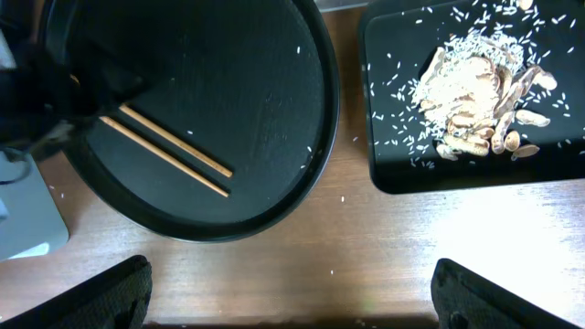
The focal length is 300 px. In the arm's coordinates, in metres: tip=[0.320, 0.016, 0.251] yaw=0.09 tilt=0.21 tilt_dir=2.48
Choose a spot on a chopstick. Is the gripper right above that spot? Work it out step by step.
Chopstick: pixel (184, 167)
Where the gripper would land: (326, 134)
Offset right in the picture ≈ -0.179 m
Offset up in the picture ≈ -0.052 m
Picture right, in the arm's axes = (cos(yaw), sin(yaw)) = (cos(0.09), sin(0.09)) = (0.996, 0.090)
Picture up, in the arm's axes = (-sin(yaw), cos(yaw)) = (-0.090, 0.996)
Move = offset right × picture right + offset up × picture up = -0.179 × (0.996, 0.090) + (-0.052) × (-0.090, 0.996) = (-0.174, -0.068) m
Goal = tip + move = (0.320, 0.016) + (-0.174, -0.068) = (0.146, -0.052) m
Length of the move = √((-0.174)² + (-0.068)²) = 0.187 m
Lined up (within 0.02 m)? 0.187 ≥ 0.02, so no
